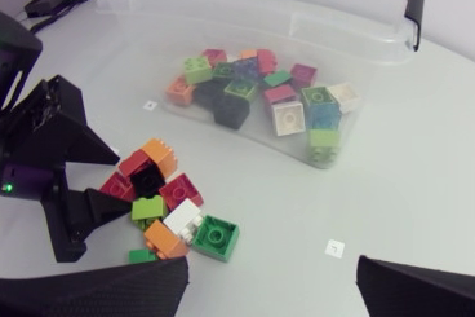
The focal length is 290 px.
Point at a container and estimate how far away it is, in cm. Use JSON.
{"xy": [334, 22], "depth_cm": 14.9}
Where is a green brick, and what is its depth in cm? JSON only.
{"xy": [214, 241], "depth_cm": 24.6}
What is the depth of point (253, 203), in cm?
29.0
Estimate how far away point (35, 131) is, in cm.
14.4
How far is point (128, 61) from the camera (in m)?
0.417
